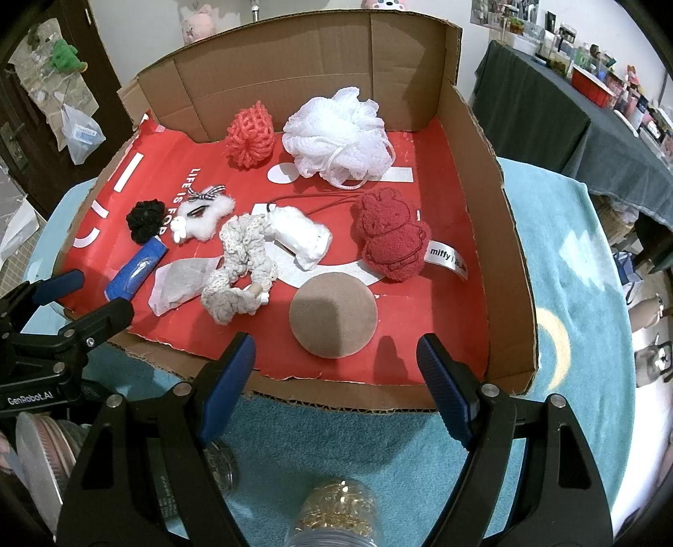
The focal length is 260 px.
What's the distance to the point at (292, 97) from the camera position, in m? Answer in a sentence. From the viewpoint of this photo, the point at (292, 97) is 0.23m away.
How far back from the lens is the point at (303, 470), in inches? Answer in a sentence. Seen from the camera, the point at (303, 470) lies at a depth of 5in.
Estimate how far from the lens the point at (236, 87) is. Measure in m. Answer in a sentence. From the viewpoint of this photo, the point at (236, 87) is 0.22m away.
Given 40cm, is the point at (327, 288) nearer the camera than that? yes
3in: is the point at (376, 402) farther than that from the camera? yes
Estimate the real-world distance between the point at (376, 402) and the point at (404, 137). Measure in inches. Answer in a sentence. Between the point at (376, 402) and the point at (404, 137), the distance is 10in.
